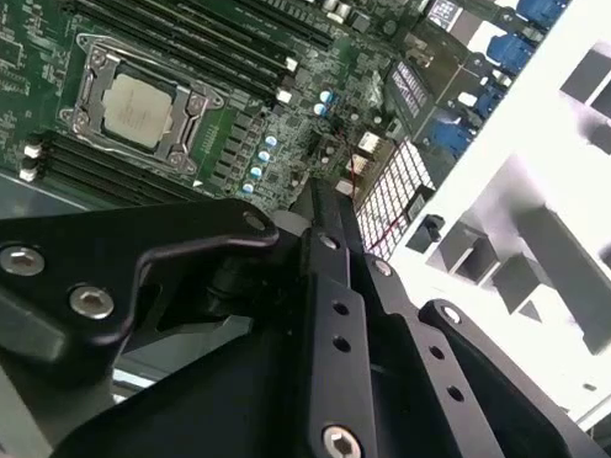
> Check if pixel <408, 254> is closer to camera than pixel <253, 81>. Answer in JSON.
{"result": true}
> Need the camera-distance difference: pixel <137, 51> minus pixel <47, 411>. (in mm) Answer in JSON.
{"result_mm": 251}
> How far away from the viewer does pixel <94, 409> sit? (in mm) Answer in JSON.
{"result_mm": 69}
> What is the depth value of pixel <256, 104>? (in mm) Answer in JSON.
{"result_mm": 338}
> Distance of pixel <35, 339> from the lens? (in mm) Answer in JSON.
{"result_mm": 67}
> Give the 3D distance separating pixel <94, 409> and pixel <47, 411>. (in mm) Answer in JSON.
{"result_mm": 6}
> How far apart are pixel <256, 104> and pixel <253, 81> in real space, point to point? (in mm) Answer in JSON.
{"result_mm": 16}
